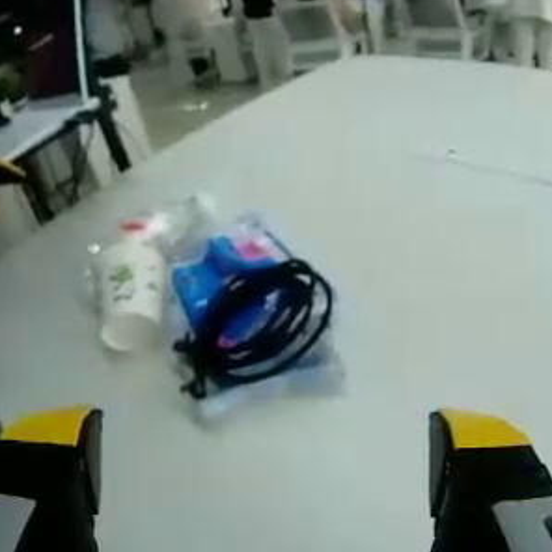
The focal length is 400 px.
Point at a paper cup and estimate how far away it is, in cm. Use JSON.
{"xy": [131, 265], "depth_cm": 33.5}
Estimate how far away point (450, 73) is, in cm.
79.0
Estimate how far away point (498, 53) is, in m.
2.40
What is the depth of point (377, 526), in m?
0.17
